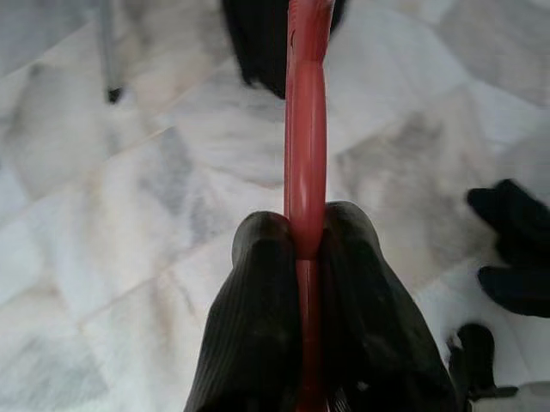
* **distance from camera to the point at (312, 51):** 86 mm
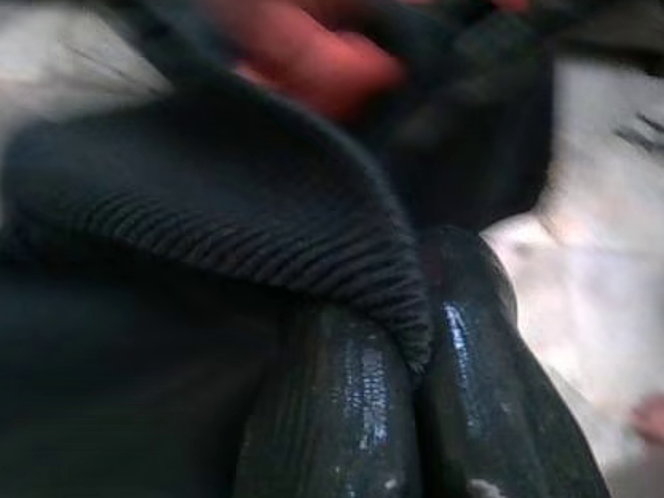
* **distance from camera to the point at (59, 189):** 103 mm
